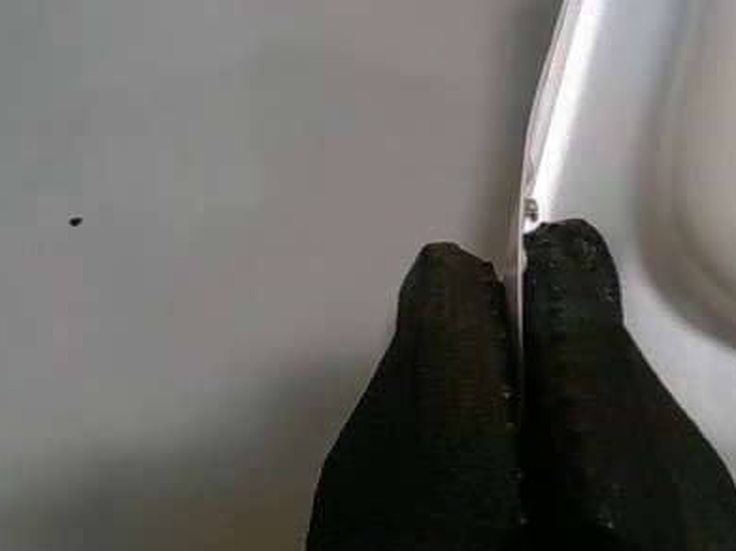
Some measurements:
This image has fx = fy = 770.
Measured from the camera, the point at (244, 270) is 0.126 m away.
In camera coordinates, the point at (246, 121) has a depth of 0.143 m.
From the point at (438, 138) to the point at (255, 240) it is 0.035 m.
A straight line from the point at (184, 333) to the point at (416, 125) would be 0.052 m long.
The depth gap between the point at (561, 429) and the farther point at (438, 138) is 0.064 m.
